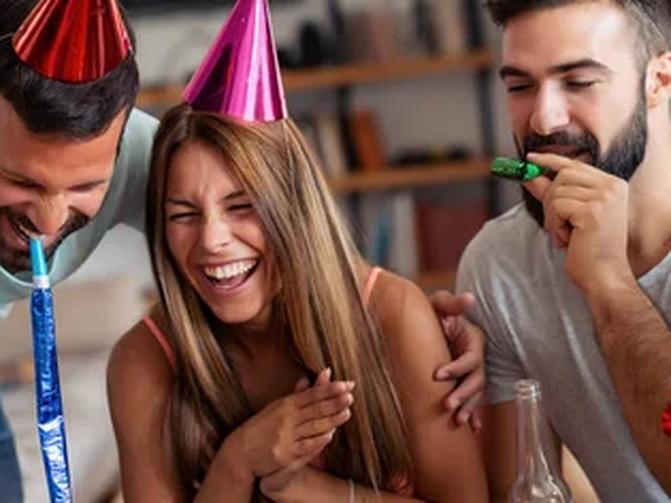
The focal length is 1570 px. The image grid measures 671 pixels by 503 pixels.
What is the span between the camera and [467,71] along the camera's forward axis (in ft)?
20.9

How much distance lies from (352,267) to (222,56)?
343mm

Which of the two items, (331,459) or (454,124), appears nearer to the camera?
(331,459)

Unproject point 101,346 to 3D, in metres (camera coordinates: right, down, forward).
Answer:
(-0.87, 0.35, 5.82)

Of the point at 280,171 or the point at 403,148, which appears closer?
the point at 280,171

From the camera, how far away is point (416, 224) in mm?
6289

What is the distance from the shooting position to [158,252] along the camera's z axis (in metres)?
2.15

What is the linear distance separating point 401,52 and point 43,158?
4.39 m

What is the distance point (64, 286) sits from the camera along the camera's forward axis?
5836mm

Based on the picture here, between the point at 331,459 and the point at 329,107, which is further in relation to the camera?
the point at 329,107

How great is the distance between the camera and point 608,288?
2.03 metres

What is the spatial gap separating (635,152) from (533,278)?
0.24 m

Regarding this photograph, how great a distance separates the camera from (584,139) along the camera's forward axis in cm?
220

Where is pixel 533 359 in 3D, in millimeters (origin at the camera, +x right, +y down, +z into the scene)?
(283, 154, 2269)

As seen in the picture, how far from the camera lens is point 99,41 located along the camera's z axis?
1.98 m

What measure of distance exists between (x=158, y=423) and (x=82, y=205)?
1.09 ft

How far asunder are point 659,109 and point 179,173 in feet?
2.26

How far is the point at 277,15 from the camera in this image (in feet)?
21.0

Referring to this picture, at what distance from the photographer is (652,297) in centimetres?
219

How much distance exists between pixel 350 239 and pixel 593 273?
1.16ft

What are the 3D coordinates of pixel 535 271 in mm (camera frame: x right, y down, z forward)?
(289, 29, 2298)
